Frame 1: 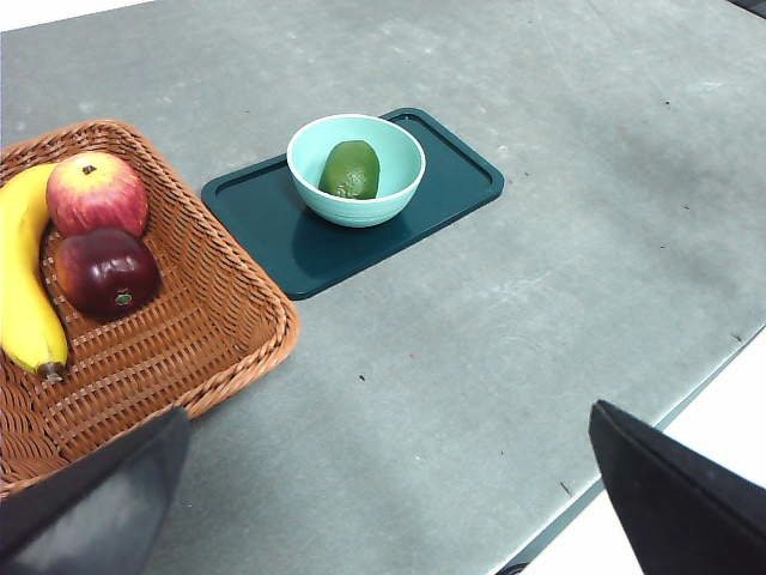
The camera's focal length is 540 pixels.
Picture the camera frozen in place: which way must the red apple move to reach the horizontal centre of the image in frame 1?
Right.

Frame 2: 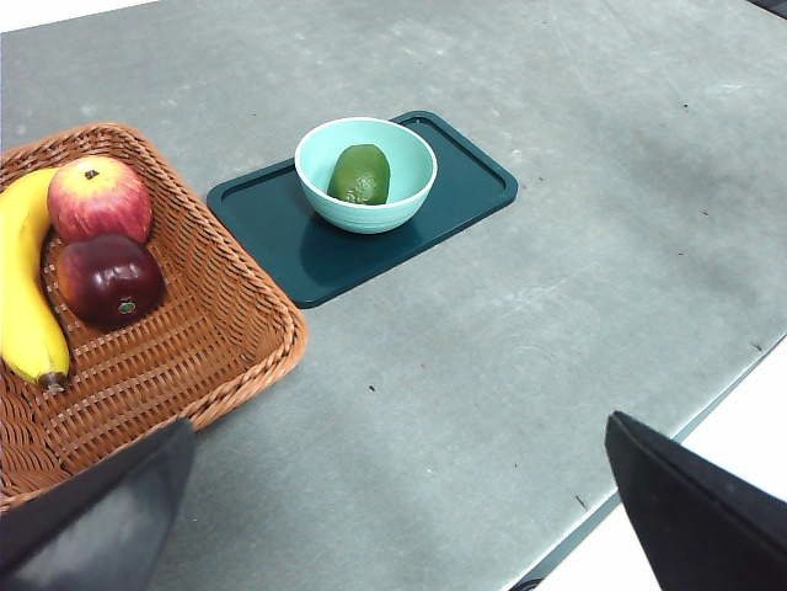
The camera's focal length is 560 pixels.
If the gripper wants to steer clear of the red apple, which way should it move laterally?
Right.

